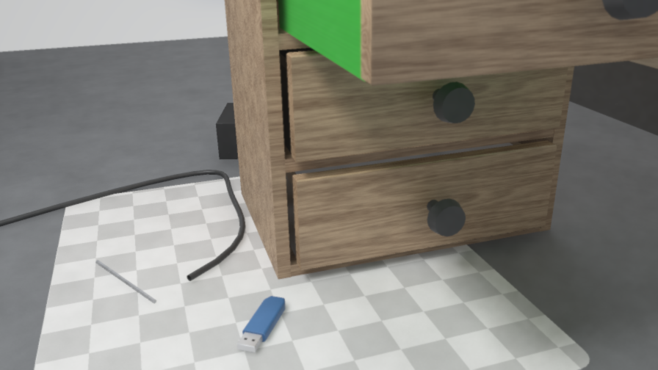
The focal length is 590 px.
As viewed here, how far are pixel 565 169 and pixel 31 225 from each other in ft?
1.739

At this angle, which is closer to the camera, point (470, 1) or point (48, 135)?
point (470, 1)

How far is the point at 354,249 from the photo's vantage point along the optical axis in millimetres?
437

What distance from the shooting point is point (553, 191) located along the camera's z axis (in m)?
0.488

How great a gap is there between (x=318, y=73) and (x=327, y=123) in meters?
0.034

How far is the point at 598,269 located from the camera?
44.4 centimetres

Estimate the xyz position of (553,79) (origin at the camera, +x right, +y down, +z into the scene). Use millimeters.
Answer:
(165, -77, 432)

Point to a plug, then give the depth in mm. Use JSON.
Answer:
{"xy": [261, 324], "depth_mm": 379}

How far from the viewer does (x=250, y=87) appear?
443 mm

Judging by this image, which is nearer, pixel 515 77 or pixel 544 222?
pixel 515 77

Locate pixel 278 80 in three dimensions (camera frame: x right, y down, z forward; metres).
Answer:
(-0.033, -0.068, 0.383)

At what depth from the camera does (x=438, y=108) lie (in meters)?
0.385

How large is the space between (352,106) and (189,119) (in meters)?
0.479

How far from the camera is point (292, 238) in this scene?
0.453 meters

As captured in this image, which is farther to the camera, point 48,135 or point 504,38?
point 48,135

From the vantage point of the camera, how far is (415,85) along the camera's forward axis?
40.1 cm

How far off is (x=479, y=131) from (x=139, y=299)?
0.896 feet

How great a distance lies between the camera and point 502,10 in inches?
9.66
